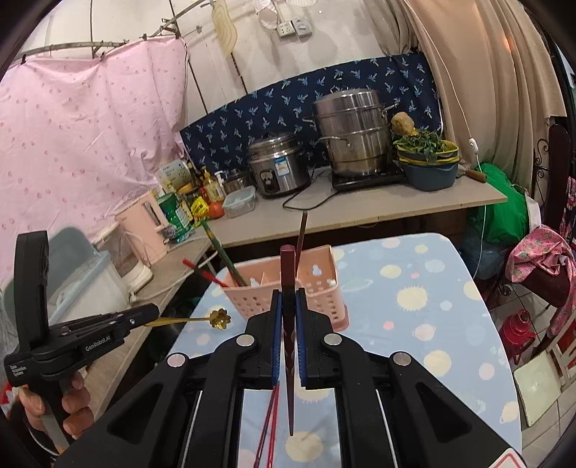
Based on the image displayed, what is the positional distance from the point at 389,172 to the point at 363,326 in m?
0.610

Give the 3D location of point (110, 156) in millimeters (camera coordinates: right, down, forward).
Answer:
(-784, -375, 688)

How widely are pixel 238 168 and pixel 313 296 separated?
100.8 centimetres

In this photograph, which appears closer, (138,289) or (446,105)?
(138,289)

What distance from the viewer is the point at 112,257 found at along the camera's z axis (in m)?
0.690

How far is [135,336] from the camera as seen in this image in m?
0.415

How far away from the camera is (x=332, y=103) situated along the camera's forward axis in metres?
0.654

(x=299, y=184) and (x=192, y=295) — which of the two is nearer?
(x=192, y=295)

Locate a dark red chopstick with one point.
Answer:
(288, 323)

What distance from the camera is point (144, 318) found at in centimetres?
17.5

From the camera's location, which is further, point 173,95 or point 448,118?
point 173,95

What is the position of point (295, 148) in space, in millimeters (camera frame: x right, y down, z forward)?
(23, -402, 899)

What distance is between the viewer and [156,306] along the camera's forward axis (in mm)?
198

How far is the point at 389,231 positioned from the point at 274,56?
1.092 meters

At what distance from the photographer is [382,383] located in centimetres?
6.2

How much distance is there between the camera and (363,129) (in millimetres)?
668

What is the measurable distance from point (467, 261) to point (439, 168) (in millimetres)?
519

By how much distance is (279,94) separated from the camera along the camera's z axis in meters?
0.946

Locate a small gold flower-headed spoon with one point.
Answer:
(216,319)
